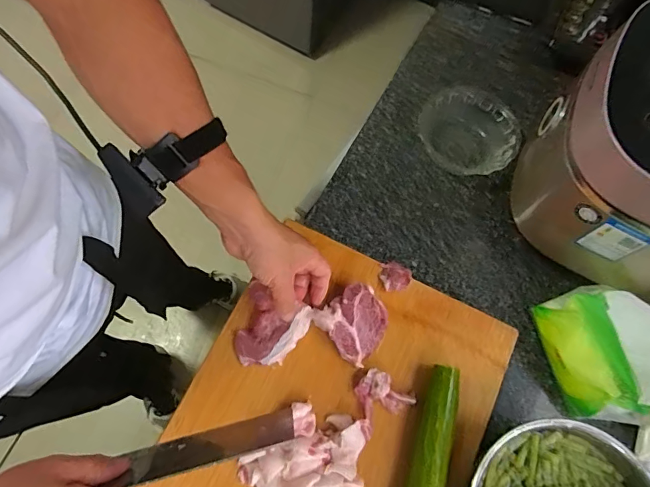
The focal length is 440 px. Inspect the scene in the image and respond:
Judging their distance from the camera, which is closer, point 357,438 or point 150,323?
point 357,438

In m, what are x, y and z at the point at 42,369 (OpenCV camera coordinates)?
(-0.273, 0.122, 0.417)

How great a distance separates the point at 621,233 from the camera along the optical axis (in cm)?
44.5

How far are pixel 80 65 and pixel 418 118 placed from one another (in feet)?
1.481

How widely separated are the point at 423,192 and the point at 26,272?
1.544 ft

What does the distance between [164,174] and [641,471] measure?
0.534 meters

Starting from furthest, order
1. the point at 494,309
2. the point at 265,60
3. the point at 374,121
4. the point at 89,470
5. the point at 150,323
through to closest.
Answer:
the point at 265,60
the point at 150,323
the point at 374,121
the point at 494,309
the point at 89,470

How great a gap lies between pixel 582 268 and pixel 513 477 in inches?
9.75

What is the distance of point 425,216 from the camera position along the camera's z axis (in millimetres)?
598

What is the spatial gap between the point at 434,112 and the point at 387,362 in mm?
363

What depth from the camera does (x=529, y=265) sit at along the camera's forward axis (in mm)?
584

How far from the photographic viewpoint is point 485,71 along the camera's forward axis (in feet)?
2.276

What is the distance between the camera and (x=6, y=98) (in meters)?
0.351

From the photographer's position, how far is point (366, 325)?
0.508m

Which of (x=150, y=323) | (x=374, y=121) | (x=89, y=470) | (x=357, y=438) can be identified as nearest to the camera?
(x=89, y=470)

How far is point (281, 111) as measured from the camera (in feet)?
5.249

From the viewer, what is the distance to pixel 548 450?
462 mm

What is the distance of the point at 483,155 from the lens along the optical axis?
0.622 metres

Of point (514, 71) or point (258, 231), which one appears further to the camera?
point (514, 71)

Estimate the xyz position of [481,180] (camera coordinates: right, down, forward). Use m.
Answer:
(0.215, -0.088, 0.617)

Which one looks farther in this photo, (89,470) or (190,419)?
(190,419)

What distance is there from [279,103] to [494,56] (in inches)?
40.12

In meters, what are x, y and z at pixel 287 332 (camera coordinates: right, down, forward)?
(-0.043, 0.102, 0.504)
